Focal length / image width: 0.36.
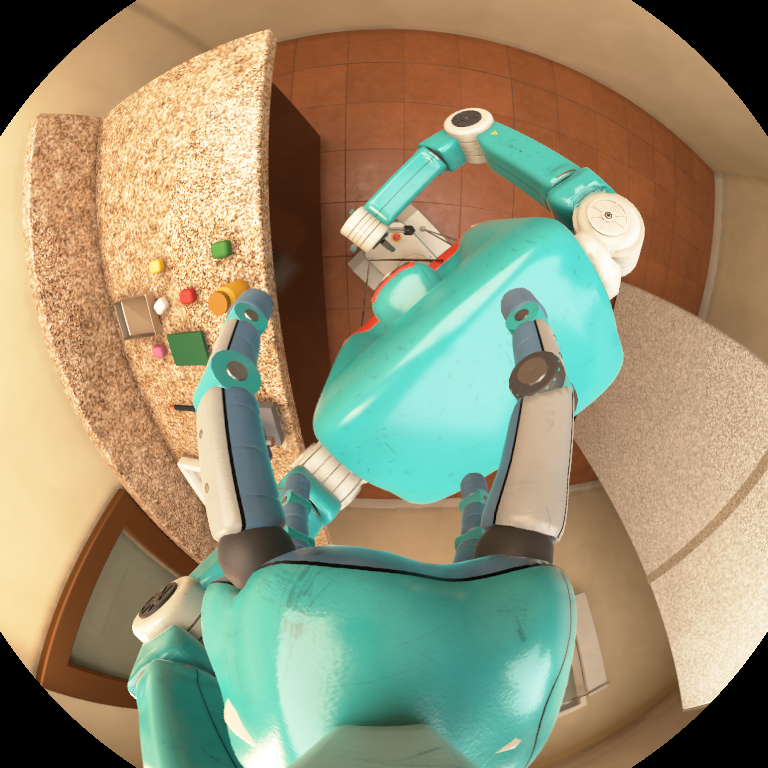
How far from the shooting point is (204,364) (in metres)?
0.654

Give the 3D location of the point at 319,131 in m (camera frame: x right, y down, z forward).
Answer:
(-0.334, -1.308, 0.972)

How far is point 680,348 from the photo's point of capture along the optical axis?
0.832 meters

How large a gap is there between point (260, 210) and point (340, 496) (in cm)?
59.3

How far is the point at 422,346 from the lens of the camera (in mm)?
265

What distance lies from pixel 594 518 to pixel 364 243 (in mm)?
3173

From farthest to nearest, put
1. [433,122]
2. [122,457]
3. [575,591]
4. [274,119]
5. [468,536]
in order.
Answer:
[575,591] → [433,122] → [122,457] → [274,119] → [468,536]

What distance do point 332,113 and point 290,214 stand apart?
80.7cm

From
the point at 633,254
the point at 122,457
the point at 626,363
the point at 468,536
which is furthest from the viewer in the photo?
the point at 626,363

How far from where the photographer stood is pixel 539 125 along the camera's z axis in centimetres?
86.3

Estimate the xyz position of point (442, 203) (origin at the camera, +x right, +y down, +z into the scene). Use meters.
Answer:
(0.302, -0.932, 1.189)

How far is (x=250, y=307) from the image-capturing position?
8.3 cm

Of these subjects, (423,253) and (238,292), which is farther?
(423,253)

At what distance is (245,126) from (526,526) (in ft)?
2.460

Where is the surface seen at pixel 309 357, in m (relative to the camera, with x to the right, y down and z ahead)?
(-0.333, -0.119, 1.198)

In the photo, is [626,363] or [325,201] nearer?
[325,201]

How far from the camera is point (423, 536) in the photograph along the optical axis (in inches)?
83.34

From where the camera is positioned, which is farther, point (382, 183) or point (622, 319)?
point (622, 319)

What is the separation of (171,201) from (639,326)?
7.292 ft

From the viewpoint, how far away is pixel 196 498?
103.5 cm

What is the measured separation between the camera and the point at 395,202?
40.5cm

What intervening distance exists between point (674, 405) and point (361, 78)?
2.397 metres

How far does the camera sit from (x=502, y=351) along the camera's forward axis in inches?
10.04
